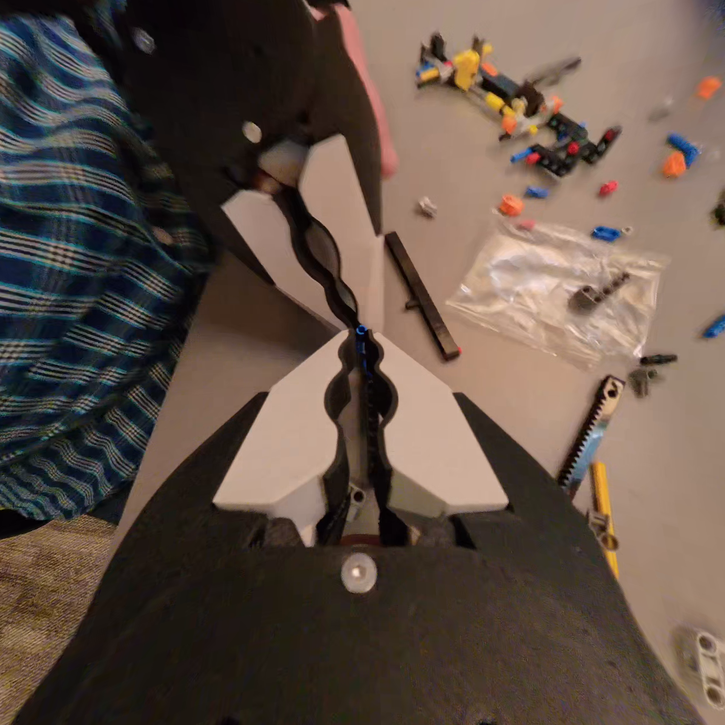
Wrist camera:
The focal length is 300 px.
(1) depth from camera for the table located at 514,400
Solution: ~17.2 centimetres
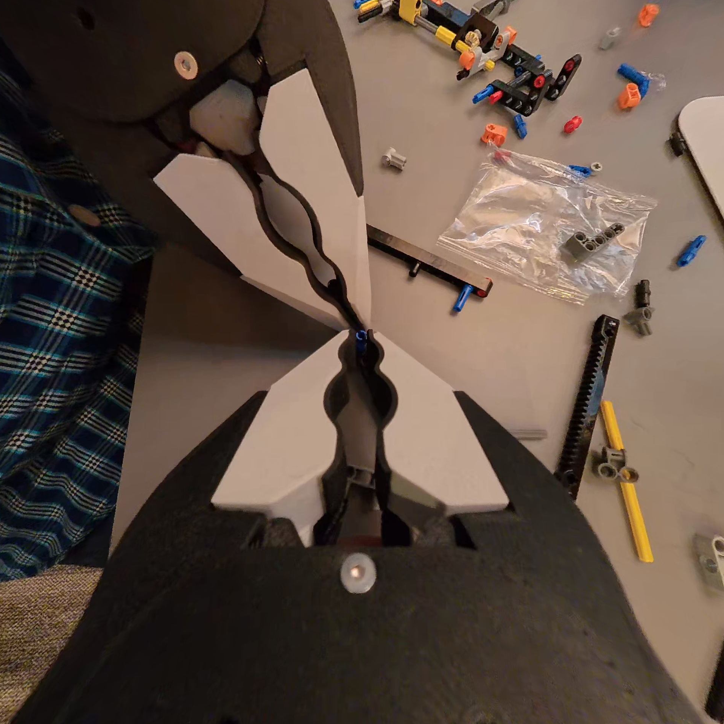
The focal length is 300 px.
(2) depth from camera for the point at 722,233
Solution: ~18.9 centimetres
